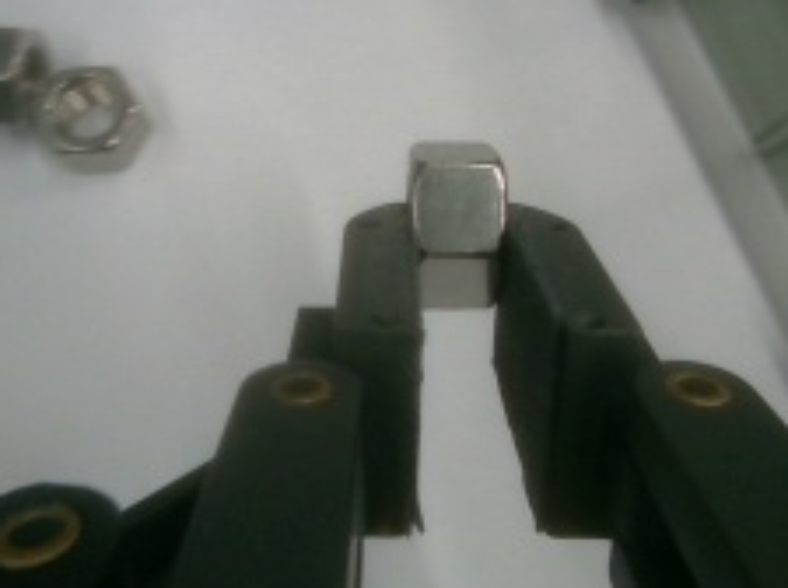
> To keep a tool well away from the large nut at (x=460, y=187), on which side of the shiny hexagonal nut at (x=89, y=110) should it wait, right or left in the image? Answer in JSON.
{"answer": "left"}
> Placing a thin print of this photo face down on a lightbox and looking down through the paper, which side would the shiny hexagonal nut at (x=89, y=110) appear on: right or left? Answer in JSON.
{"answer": "right"}
